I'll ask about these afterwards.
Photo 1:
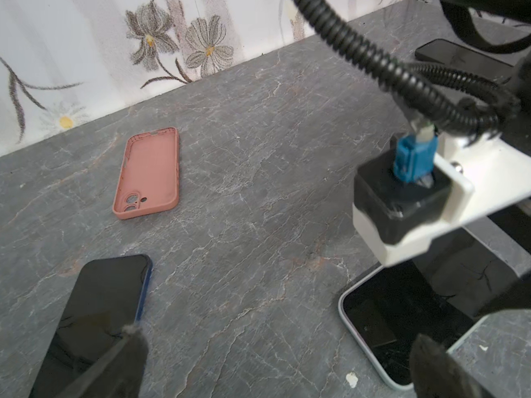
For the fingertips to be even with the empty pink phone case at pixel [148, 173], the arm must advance 11 inches.
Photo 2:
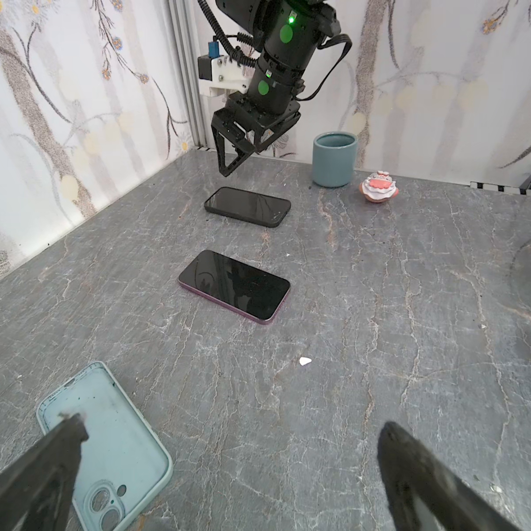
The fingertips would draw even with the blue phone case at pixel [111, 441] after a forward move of 5 inches.
